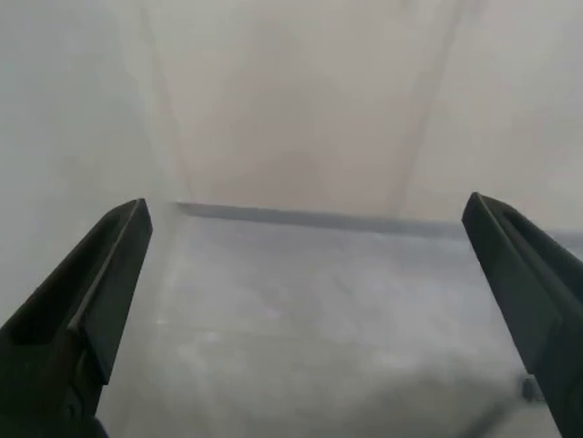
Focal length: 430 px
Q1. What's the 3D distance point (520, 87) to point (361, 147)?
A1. 23.9 cm

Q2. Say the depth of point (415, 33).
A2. 55.6 cm

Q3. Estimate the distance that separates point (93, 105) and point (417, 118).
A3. 46.0 cm

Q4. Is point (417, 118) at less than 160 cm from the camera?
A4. Yes

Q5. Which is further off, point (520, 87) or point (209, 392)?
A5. Point (209, 392)

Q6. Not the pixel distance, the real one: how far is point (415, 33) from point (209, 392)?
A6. 65.4 cm

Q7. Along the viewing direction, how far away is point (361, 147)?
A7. 71.3 cm

